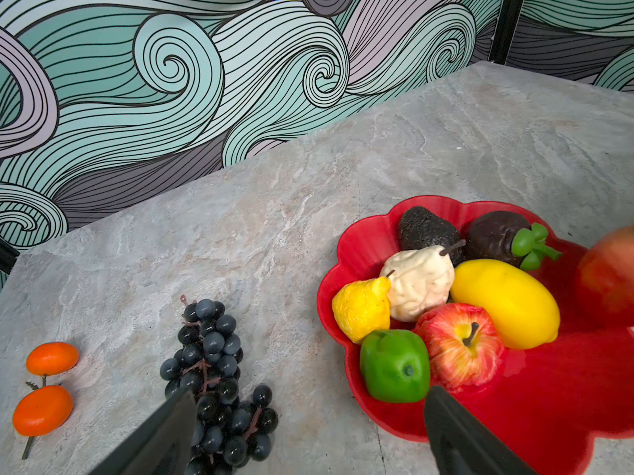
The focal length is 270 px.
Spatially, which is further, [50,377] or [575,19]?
[575,19]

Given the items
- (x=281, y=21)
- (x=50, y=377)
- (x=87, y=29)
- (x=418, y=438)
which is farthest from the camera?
(x=281, y=21)

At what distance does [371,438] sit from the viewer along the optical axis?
221 mm

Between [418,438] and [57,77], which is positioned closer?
[418,438]

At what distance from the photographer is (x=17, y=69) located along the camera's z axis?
15.09 inches

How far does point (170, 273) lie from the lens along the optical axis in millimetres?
393

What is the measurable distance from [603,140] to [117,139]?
80.7cm

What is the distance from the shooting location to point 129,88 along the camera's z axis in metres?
0.450

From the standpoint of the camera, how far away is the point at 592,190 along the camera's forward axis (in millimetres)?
355

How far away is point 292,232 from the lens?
1.326 ft

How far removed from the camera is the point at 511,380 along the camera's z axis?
0.228 m

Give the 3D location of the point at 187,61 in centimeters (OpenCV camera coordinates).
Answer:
(-22.7, -28.7, 46.4)

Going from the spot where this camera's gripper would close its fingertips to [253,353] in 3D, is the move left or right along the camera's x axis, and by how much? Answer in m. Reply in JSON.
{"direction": "left", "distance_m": 0.068}

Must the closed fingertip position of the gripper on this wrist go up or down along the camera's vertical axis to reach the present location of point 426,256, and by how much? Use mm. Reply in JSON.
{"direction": "up", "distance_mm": 36}

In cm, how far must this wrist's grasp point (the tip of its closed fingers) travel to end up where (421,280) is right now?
16.6

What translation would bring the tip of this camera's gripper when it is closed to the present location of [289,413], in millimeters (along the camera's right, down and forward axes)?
(-23, 102, 151)

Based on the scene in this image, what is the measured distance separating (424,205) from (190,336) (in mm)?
294

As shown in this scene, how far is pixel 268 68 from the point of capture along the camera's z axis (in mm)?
520

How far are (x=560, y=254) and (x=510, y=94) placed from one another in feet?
1.545

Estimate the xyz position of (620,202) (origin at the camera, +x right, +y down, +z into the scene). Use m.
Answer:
(0.367, -0.040, 0.334)

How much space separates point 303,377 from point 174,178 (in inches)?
19.08

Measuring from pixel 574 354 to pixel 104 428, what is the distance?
1.450 feet

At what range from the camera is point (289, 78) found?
1.796ft

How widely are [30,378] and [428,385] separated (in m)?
0.461

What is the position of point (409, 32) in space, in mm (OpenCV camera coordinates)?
(203, -420, 598)

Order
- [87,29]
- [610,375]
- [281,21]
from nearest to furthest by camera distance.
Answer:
[610,375], [87,29], [281,21]

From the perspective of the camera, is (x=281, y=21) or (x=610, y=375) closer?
(x=610, y=375)
